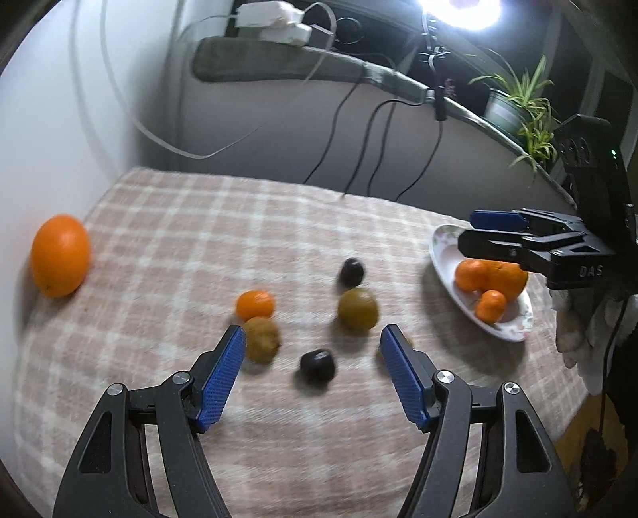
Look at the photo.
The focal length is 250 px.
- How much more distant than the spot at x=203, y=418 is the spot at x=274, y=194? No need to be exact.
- 229 millimeters.
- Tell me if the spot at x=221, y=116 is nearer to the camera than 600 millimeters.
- Yes.
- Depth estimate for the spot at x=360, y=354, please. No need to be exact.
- 177 millimeters.
